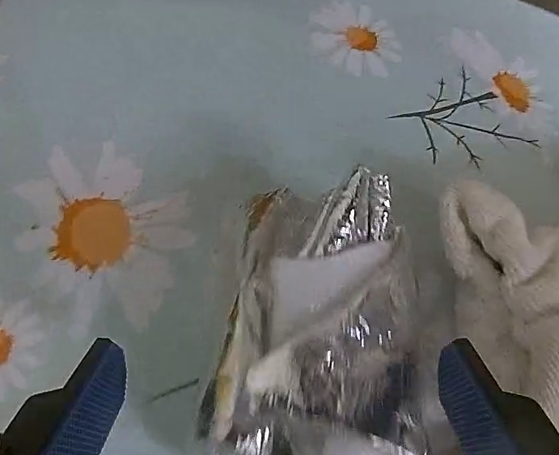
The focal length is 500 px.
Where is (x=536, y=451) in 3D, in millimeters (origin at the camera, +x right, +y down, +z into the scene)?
(44, 39, 72)

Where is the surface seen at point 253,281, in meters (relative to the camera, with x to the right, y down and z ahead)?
(-0.006, 0.012, 0.113)

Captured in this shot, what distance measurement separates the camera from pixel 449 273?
0.574 ft

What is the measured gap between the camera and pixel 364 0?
0.213m

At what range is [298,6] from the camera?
8.09 inches

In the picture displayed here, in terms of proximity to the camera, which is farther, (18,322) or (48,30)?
(48,30)

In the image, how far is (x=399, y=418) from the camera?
0.344 ft

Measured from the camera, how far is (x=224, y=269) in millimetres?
164

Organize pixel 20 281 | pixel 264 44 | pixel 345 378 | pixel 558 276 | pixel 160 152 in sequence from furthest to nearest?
1. pixel 264 44
2. pixel 160 152
3. pixel 20 281
4. pixel 558 276
5. pixel 345 378

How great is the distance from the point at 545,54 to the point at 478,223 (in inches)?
5.65

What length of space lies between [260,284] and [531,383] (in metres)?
0.079

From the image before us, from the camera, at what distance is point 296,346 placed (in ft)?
0.341

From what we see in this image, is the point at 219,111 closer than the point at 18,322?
No

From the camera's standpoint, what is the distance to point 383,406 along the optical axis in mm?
104

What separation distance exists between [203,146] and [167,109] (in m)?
0.021

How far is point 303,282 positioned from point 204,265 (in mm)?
62

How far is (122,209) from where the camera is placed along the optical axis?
6.53 inches

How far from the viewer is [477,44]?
215mm

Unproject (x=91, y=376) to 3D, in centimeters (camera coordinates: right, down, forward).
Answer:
(-3.9, 3.1, 9.6)

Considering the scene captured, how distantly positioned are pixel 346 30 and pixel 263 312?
0.146 m

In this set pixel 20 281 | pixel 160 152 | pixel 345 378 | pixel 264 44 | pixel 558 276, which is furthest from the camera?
pixel 264 44

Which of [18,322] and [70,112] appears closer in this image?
[18,322]

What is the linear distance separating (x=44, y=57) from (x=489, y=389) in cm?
19.4
